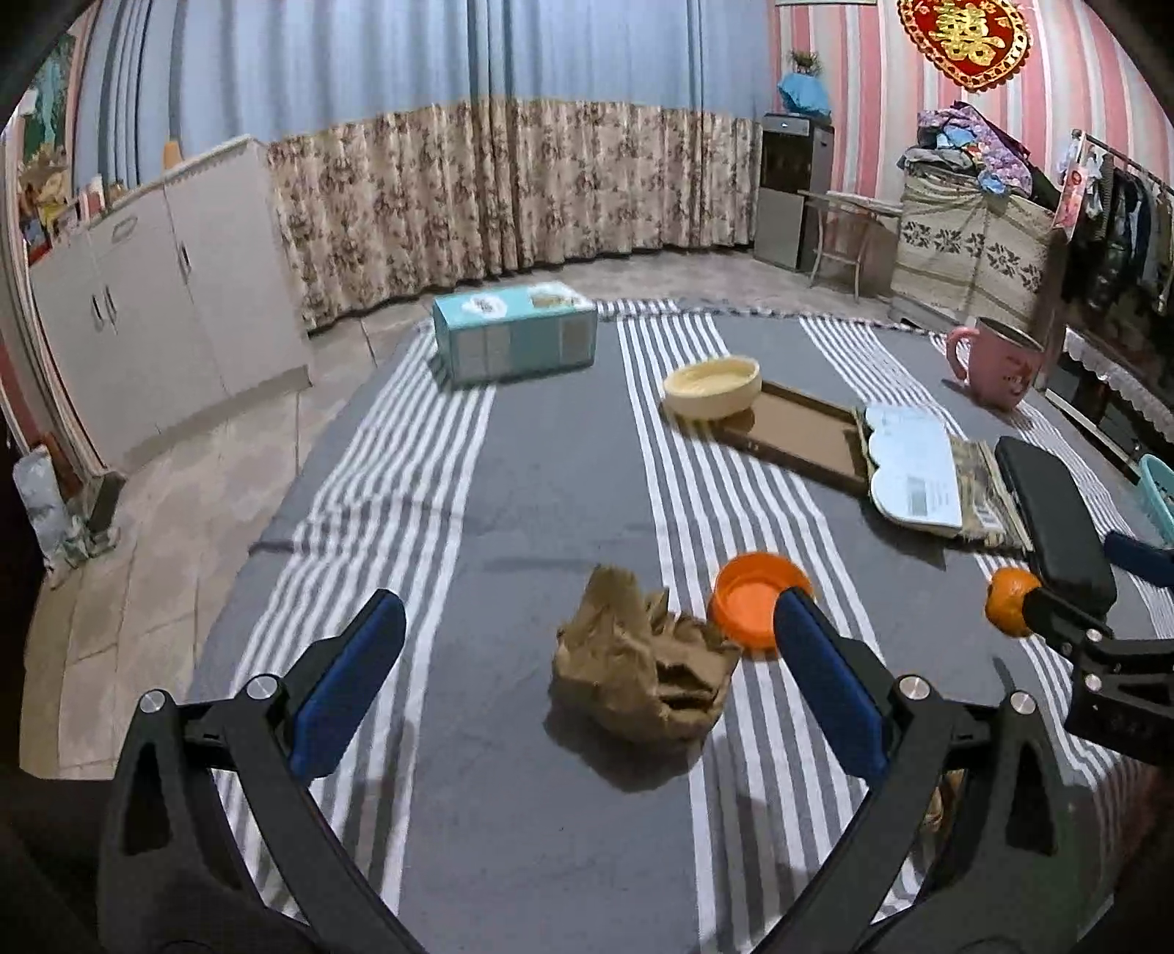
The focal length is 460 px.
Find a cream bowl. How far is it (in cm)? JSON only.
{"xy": [712, 386], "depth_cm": 27.1}
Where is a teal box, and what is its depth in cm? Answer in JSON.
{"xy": [514, 331], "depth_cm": 29.4}
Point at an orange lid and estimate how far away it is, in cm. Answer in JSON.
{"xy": [756, 599], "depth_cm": 16.7}
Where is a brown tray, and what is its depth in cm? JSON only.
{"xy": [800, 434], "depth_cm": 25.6}
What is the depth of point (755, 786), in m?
0.112
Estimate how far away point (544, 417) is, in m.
0.273
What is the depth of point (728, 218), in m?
2.554
